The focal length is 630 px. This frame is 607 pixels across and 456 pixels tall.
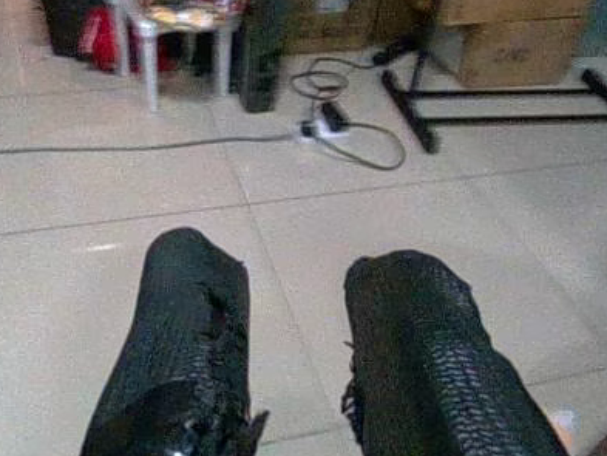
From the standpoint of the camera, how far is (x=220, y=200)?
130.7cm

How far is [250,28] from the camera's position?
4.737 ft

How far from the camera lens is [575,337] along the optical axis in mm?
1132

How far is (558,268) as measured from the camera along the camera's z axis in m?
1.262

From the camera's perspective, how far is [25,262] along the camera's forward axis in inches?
44.36

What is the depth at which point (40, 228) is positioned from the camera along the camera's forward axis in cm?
119.5

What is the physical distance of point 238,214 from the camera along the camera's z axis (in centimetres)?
128.5

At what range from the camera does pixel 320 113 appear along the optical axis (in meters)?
1.491
